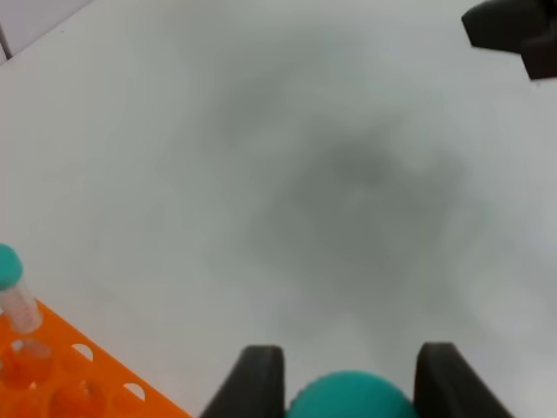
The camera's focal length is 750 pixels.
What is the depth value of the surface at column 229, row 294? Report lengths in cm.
Depth: 48.8 centimetres.
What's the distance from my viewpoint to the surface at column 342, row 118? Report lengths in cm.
Roughly 57.1 centimetres from the viewpoint.
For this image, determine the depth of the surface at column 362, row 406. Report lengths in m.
Its depth is about 0.111 metres.
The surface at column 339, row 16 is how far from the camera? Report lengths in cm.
62.8 centimetres, roughly.
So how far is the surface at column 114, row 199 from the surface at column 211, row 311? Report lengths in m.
Straight line: 0.108 metres.
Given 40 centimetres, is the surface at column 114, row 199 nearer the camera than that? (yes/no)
No
